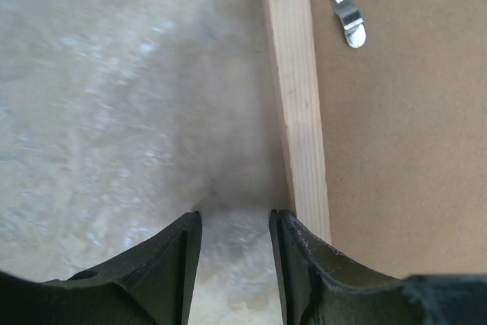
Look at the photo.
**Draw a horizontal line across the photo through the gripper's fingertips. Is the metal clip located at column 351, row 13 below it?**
no

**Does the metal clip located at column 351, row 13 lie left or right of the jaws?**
right

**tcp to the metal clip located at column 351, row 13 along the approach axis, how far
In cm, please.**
4.3 cm

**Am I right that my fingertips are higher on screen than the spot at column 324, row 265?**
yes

